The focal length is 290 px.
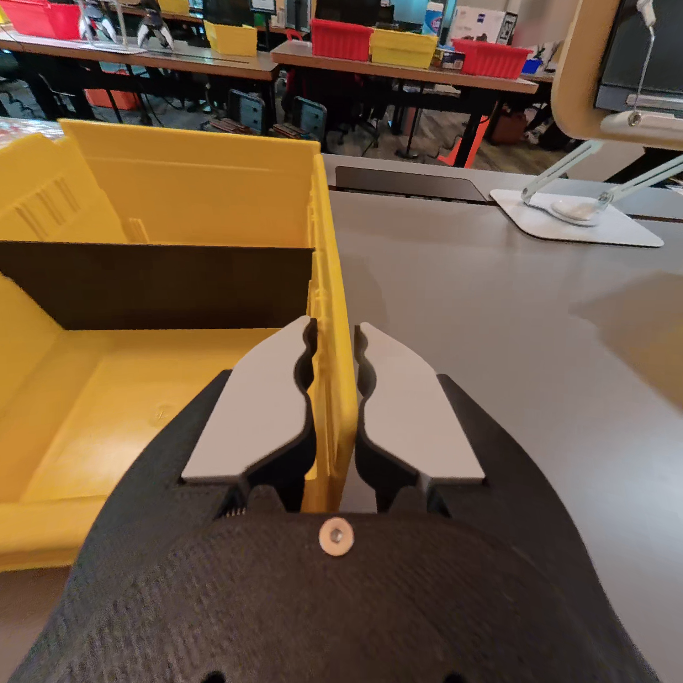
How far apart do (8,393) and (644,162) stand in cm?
309.5

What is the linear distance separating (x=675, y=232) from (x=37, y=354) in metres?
0.82

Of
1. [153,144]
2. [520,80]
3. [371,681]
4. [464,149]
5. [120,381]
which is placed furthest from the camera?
[464,149]

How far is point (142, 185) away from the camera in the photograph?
26.6cm

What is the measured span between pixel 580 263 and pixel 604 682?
0.46m

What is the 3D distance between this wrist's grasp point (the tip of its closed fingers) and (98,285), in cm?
17.1

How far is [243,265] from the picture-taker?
0.623 ft

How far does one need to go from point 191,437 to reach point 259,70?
1716mm

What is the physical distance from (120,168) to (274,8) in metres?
2.45

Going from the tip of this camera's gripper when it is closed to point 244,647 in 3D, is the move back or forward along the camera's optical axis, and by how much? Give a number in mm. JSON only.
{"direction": "back", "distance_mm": 105}

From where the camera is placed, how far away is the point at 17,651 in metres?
0.12

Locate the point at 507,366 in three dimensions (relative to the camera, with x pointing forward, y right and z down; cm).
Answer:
(24.3, 14.1, 2.2)

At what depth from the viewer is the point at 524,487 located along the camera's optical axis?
6.1 centimetres

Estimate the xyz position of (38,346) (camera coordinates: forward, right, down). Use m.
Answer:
(0.200, -0.211, 0.004)

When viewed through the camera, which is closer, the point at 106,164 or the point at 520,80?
the point at 106,164

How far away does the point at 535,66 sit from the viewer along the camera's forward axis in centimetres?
321.2

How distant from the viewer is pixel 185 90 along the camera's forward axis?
1360 millimetres

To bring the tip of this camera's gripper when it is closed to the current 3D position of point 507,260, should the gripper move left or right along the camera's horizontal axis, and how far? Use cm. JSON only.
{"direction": "right", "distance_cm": 21.1}

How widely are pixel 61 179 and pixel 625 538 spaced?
0.46 m

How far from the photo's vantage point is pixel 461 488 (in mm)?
61

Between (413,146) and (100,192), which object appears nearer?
(100,192)

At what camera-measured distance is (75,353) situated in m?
0.21

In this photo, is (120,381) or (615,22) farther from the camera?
(615,22)

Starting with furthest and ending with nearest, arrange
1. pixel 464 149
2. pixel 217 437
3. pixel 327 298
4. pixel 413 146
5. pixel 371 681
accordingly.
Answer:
pixel 413 146 > pixel 464 149 > pixel 327 298 > pixel 217 437 > pixel 371 681

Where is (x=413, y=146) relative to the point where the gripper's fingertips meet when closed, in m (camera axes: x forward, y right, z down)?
(3.164, 0.837, -2.248)

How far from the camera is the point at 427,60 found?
1.32 metres

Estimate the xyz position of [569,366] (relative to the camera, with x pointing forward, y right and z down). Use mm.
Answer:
(250, 199, 22)
